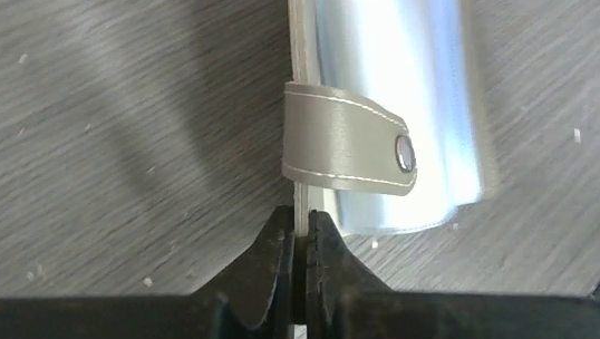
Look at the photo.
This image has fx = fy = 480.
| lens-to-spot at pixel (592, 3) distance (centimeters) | 28.0 |
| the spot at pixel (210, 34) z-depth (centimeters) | 16.5 |
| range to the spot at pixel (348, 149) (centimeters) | 11.3 |
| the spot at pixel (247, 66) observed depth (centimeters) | 17.3 |
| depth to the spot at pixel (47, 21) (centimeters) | 14.0 |
